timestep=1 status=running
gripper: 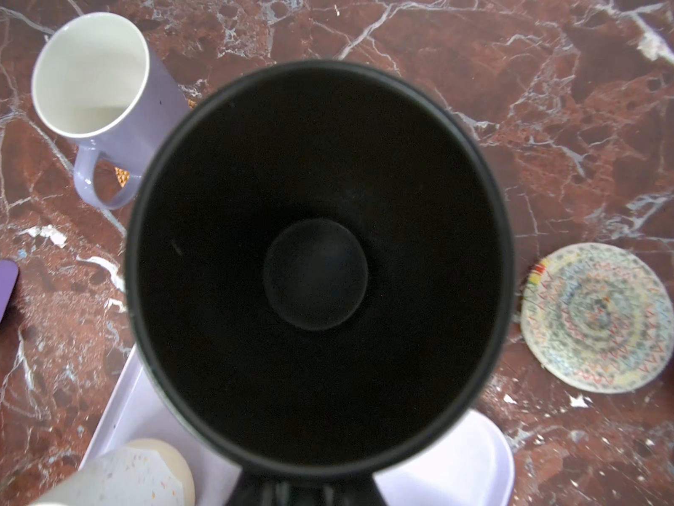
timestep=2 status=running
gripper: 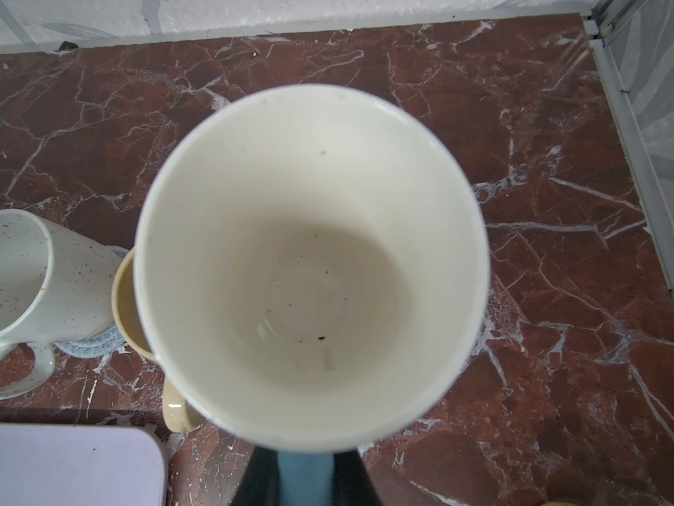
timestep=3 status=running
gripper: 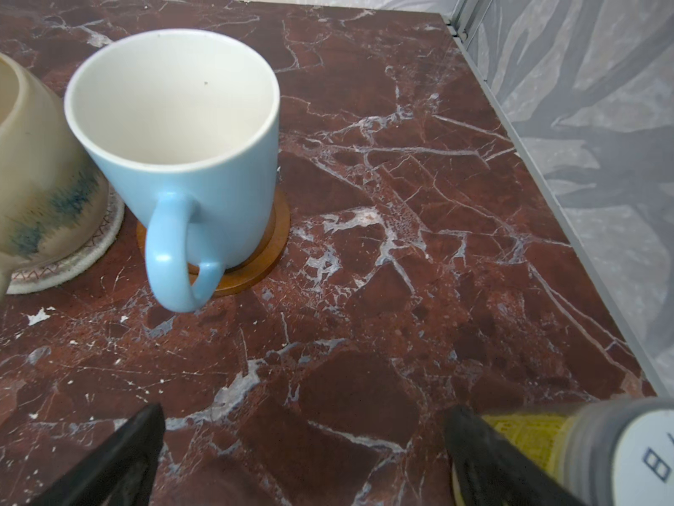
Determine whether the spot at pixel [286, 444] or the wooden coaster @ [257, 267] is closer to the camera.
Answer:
The closer one is the spot at pixel [286, 444].
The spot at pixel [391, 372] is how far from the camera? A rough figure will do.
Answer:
189 mm or so.
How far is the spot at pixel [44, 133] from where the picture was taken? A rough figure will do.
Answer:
Somewhere near 119 mm.
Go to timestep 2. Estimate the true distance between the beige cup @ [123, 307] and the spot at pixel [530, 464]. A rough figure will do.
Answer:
The distance is about 333 mm.
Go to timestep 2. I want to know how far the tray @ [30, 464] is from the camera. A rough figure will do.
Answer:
Close to 221 mm.
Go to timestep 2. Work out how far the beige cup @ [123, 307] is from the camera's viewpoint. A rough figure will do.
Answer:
About 176 mm from the camera.
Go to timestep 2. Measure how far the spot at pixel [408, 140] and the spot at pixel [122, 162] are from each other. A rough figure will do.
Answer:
Around 367 mm.
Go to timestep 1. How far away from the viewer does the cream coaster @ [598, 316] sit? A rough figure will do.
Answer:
It's 248 mm away.
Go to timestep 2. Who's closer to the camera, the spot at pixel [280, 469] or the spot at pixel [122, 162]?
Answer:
Pretty sure it's the spot at pixel [280, 469].
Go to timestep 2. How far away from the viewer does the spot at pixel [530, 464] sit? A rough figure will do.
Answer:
Approximately 251 mm.
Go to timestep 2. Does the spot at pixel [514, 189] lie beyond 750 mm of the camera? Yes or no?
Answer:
no
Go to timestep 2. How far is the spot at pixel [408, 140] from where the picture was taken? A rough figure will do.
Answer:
I'd say 76 mm.
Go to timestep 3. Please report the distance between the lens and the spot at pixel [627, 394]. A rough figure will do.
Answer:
Approximately 218 mm.
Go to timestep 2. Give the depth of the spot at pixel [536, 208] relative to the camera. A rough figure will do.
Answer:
Its depth is about 314 mm.
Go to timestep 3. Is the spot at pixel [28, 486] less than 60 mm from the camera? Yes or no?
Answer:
no
